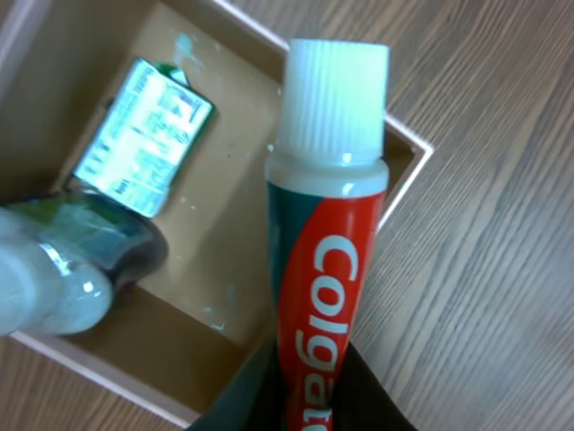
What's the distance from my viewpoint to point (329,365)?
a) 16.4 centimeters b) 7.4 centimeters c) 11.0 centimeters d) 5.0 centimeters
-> b)
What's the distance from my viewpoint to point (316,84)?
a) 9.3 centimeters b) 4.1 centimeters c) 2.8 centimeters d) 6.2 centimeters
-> d)
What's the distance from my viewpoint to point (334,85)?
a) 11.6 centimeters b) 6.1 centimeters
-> b)
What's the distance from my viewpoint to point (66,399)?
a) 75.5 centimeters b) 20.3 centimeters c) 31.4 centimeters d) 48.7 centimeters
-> c)
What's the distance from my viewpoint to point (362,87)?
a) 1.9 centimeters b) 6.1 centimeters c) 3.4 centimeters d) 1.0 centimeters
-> b)
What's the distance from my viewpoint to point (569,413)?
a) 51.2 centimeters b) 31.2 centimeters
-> b)
